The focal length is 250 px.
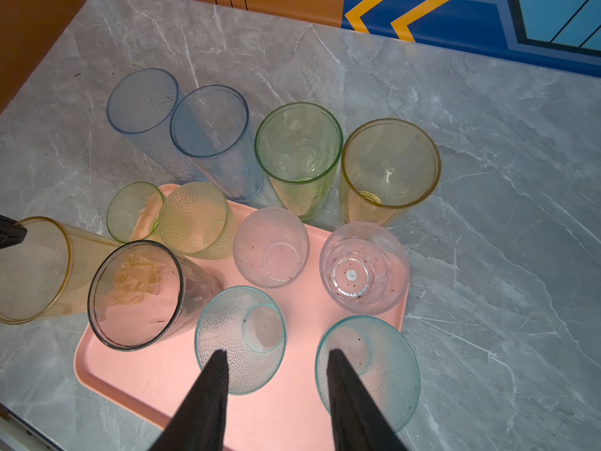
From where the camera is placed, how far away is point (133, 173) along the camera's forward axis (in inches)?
15.60

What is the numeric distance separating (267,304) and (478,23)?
515 millimetres

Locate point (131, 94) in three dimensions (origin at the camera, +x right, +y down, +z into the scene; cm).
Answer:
(-20.0, -14.4, 28.0)

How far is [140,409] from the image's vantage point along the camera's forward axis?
0.297 m

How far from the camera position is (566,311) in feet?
1.046

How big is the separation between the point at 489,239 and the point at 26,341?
642 mm

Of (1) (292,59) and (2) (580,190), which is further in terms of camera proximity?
(1) (292,59)

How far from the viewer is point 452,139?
38.7 centimetres

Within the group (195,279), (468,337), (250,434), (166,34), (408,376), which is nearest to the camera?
(408,376)

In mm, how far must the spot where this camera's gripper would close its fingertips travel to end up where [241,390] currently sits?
135

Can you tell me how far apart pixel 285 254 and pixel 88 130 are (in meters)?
0.447

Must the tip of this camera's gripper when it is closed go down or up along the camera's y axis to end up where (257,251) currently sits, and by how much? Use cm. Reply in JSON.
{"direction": "up", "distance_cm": 2.5}

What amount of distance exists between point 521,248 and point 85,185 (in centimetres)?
64.4

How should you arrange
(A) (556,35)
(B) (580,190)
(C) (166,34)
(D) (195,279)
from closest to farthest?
(D) (195,279) < (B) (580,190) < (A) (556,35) < (C) (166,34)

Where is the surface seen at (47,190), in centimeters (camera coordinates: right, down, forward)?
(-42.8, -5.5, 39.4)

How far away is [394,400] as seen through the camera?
20.1cm

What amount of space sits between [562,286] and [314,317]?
0.296 m

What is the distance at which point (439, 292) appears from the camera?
0.330 m

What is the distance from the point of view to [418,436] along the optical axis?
29.0 cm

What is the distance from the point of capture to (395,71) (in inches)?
16.78

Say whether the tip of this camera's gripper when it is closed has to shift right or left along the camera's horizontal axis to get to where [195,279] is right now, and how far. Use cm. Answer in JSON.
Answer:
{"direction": "left", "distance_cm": 9.2}

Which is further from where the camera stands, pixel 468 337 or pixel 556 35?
pixel 556 35

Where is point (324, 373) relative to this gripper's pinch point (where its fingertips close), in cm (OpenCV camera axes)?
(2.4, 6.0, 10.9)

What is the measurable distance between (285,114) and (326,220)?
156mm

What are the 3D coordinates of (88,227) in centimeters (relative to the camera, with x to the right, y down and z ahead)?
(-33.4, 0.3, 37.2)

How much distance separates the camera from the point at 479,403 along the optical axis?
297 mm

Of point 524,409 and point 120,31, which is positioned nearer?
point 524,409
